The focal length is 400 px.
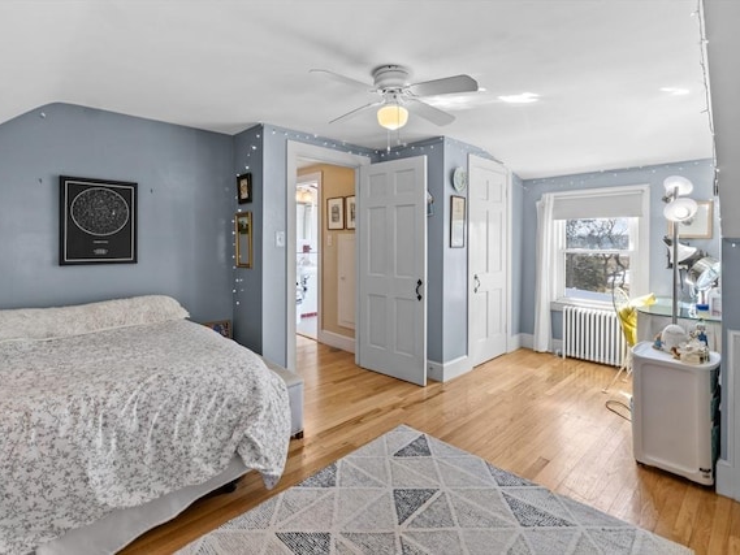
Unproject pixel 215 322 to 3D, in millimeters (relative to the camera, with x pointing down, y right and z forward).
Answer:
(416, -1410, 3712)

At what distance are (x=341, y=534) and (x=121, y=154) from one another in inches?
122

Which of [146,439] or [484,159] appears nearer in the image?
[146,439]

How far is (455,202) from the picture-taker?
3935 millimetres

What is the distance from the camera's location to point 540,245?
191 inches

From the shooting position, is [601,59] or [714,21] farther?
[601,59]

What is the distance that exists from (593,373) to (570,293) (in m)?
1.10

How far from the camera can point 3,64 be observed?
1880 mm

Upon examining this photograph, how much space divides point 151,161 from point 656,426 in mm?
4041

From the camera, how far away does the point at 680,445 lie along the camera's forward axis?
2267mm

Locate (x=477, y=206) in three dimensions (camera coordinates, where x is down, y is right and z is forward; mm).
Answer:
(-752, 1138, 4230)

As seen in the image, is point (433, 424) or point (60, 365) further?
point (433, 424)

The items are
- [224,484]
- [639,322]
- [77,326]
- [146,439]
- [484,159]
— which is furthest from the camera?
[484,159]

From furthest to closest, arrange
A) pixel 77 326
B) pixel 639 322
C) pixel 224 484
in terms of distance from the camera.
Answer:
pixel 639 322 > pixel 77 326 > pixel 224 484

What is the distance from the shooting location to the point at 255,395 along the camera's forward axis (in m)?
2.09

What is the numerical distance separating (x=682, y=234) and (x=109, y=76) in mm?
4896

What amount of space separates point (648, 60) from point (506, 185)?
256cm

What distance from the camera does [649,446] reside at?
2374 mm

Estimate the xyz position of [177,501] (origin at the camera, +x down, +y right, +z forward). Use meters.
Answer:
(1.09, -0.93, 1.98)

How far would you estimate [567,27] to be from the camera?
1841 mm

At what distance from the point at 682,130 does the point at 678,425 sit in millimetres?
2332

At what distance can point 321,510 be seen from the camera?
2046mm

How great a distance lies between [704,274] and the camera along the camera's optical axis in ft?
11.3
